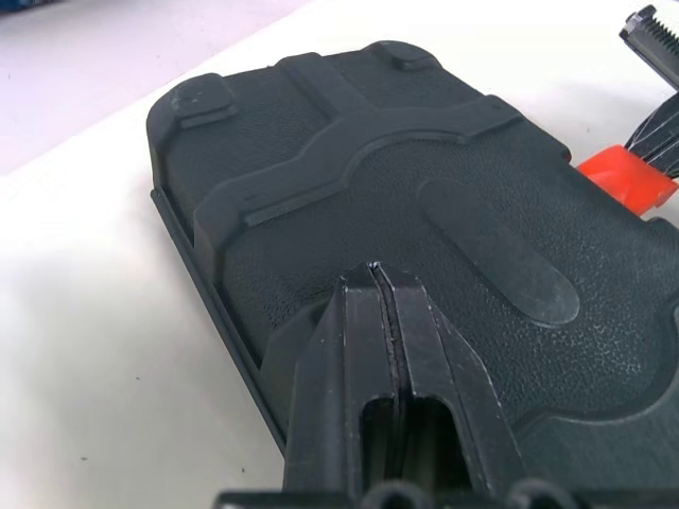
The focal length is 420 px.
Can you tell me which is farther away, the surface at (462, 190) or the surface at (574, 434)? The surface at (462, 190) is the farther one.
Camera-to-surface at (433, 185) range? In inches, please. 5.7 inches.
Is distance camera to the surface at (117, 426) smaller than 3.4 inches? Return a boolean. false
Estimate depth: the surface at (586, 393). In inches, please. Looks like 4.1 inches.
